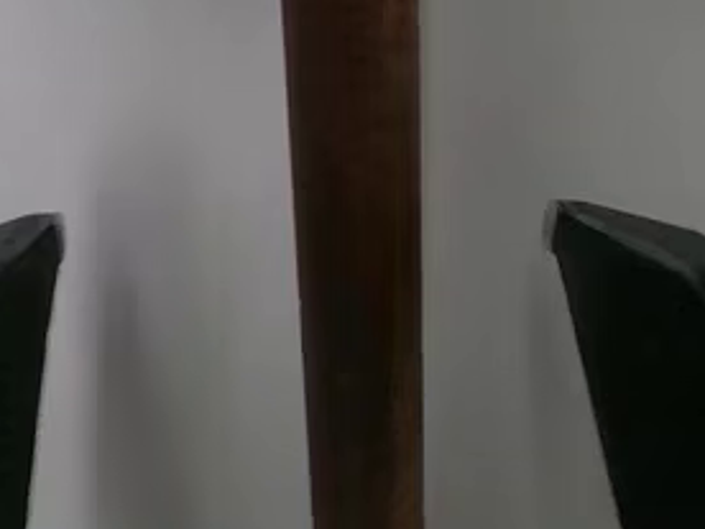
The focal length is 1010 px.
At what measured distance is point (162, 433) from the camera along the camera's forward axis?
0.13 meters

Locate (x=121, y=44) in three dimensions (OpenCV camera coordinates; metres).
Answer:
(-0.027, -0.025, 0.113)

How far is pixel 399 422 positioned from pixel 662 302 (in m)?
0.03

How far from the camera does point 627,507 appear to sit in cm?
9.4

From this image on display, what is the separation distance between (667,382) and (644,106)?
46mm

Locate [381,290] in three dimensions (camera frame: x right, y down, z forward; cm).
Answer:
(0.3, 0.2, 9.0)

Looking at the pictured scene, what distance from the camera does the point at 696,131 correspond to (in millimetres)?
121

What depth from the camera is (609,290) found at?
0.318 ft

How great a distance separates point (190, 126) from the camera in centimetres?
11.6

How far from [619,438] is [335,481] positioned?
2.6 centimetres

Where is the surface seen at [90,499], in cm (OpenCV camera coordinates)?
(-3.4, 3.0, 13.1)

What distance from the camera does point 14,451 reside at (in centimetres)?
8.1

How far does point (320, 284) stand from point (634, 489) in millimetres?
31

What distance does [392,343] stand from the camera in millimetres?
93

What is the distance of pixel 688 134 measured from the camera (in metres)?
0.12

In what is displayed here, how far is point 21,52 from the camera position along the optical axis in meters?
0.11

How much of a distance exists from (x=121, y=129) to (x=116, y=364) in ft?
0.10
